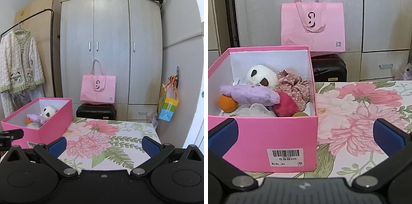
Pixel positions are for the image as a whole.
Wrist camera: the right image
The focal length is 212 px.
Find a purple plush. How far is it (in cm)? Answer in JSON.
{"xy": [250, 94], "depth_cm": 36.6}
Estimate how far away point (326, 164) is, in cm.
31.3
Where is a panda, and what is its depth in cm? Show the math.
Position in the image: (260, 77)
Endpoints: (247, 73), (278, 78)
Size in the image = √((278 − 247)² + (78 − 73)²) = 31 px
True size ≈ 7.3 cm
Depth = focal length × true size / size in the image = 212 × 7.3 / 31 = 49.9 cm
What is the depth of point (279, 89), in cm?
47.0
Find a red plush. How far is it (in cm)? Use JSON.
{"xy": [285, 104], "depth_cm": 39.2}
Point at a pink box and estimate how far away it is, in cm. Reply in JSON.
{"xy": [256, 139], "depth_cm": 26.4}
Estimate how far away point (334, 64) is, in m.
1.027
